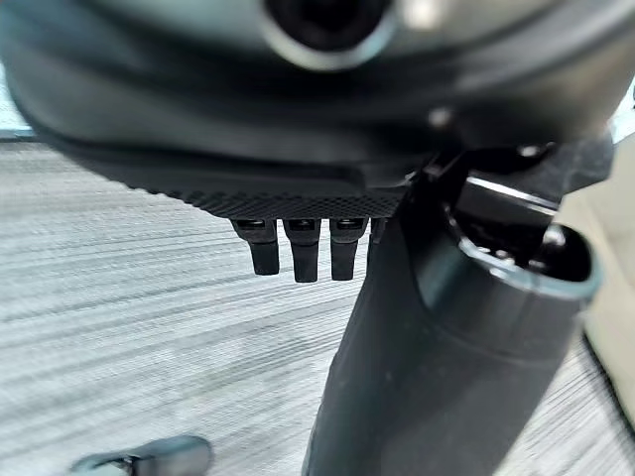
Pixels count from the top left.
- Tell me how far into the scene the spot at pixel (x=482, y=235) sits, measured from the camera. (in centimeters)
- 6.4 centimeters
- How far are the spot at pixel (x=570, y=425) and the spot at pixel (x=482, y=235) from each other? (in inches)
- 47.4 inches
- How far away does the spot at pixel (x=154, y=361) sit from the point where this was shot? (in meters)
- 0.479 meters
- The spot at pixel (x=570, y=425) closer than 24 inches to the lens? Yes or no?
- no
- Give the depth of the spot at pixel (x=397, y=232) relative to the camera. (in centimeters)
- 7.1 centimeters
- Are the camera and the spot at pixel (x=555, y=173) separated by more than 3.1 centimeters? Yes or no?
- yes
